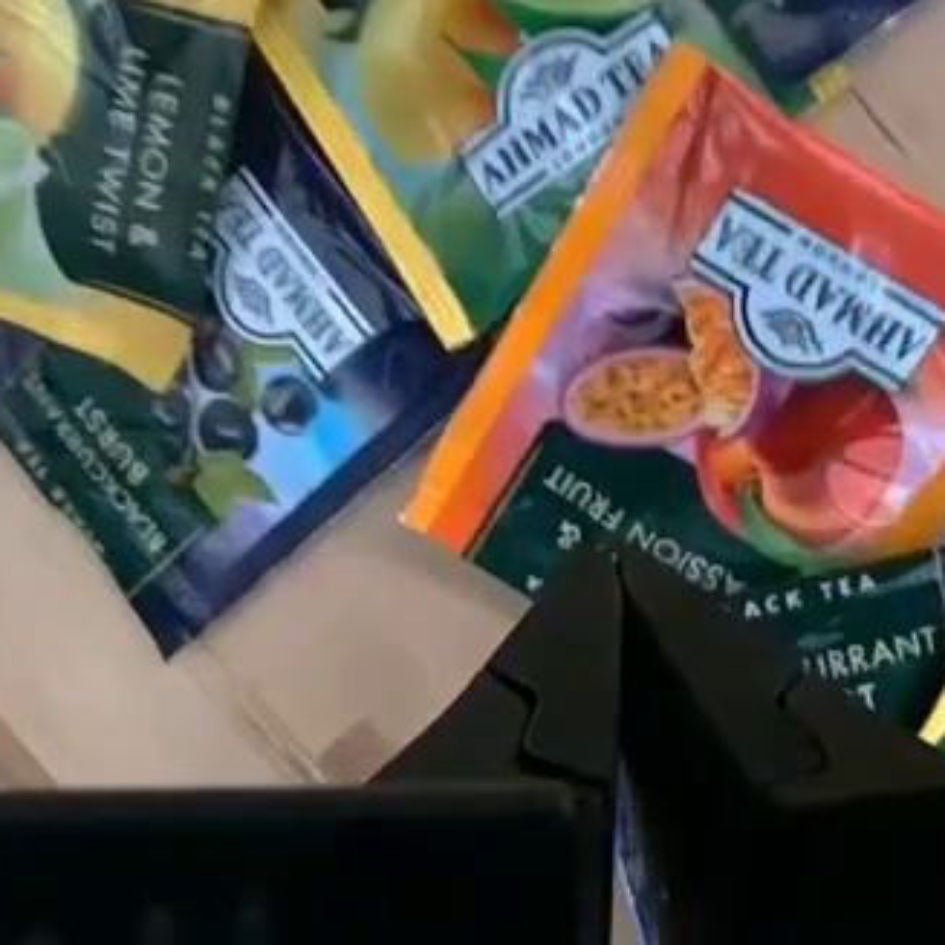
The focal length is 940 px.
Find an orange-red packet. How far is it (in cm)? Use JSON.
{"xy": [781, 354], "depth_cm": 12.6}
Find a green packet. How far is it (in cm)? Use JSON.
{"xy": [478, 21], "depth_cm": 13.0}
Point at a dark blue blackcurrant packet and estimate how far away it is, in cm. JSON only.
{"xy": [195, 472], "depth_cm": 14.9}
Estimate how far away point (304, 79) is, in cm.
13.5
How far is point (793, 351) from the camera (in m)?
0.126
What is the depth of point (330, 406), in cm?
14.3
